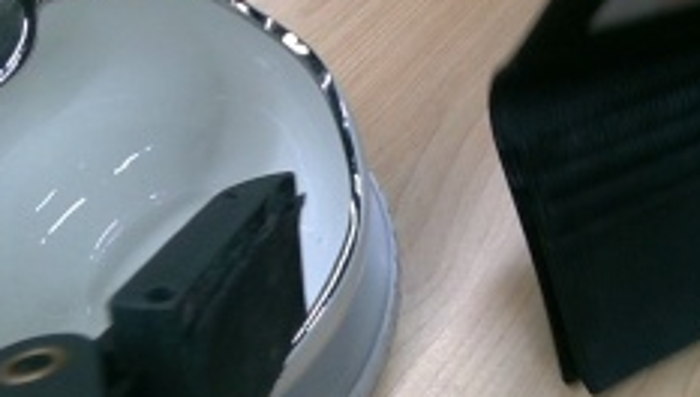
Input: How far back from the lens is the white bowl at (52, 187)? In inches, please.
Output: Maybe 8.9 in.
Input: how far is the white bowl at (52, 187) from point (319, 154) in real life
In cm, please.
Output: Approximately 8.8 cm.
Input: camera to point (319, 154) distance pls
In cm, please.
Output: It's roughly 20.9 cm from the lens.
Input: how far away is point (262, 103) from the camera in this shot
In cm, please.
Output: Estimated at 22.8 cm.
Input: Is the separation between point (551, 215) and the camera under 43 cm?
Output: yes
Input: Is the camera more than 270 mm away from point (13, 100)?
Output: no
